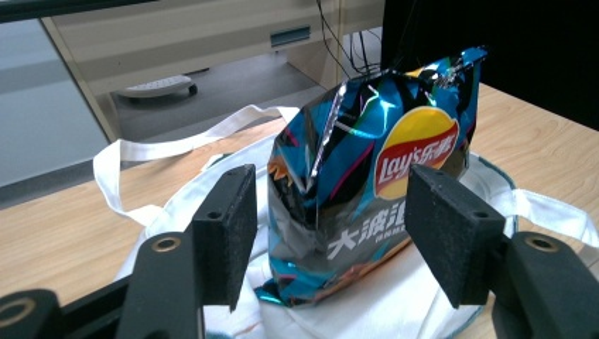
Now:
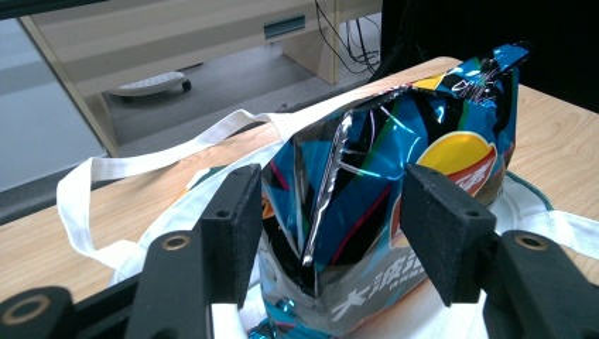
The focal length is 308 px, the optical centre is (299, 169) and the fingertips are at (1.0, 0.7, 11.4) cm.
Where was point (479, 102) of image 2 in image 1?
[446, 88]
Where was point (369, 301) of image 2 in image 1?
[358, 247]
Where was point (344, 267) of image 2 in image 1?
[338, 205]
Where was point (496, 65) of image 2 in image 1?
[461, 62]
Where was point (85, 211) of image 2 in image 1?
[116, 182]
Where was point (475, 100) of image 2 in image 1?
[443, 87]
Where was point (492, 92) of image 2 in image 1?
[456, 81]
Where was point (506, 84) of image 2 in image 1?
[468, 75]
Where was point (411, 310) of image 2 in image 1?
[394, 268]
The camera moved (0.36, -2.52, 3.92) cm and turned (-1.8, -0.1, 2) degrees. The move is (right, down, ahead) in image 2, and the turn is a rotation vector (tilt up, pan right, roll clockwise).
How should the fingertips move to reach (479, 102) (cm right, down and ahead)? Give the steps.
Match in image 1: (446, 88)
Lens distortion: small
Corrected for the turn = (446, 88) rotated by (1.8, 0.1, -2) degrees = (445, 72)
Shift in x = 445 - 479 = -34 px
Pixels from centre = 445 - 299 = 146 px
Depth = (focal length * move right - pixels from centre * move ahead) / shift = (308 * 0.36 - 146 * 3.92) / (-34) = (110.88 - 572.32) / (-34) = -461.44 / (-34) = 13.6 cm
Right of the camera = (x - centre x) * depth / focal length = (479 - 299) * 13.6 / 308 = 7.9 cm
Down from the camera = (y - centre y) * depth / focal length = (102 - 169) * 13.6 / 308 = -3.0 cm
From the fingertips = (right, down, depth) - fingertips = (7.9, -3.0, 13.6) - (1.0, 0.7, 11.4) = (6.9, -3.7, 2.2) cm
Between the fingers? no
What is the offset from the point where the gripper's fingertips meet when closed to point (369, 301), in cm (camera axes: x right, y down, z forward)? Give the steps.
Match in image 1: (358, 247)
Lens distortion: small
Corrected for the turn = (358, 247) rotated by (1.8, 0.1, -2) degrees = (361, 235)
Shift in y = 235 - 301 = -66 px
Pixels from centre = 235 - 169 = 66 px
Depth = (focal length * move down - pixels from centre * move ahead) / shift = (308 * (-2.52) - 66 * 3.92) / (-66) = (-776.16 - 258.72) / (-66) = -1034.88 / (-66) = 15.7 cm
Right of the camera = (x - centre x) * depth / focal length = (369 - 299) * 15.7 / 308 = 3.6 cm
Down from the camera = (y - centre y) * depth / focal length = (301 - 169) * 15.7 / 308 = 6.7 cm
From the fingertips = (right, down, depth) - fingertips = (3.6, 6.7, 15.7) - (1.0, 0.7, 11.4) = (2.6, 6.0, 4.3) cm
Between the fingers? no
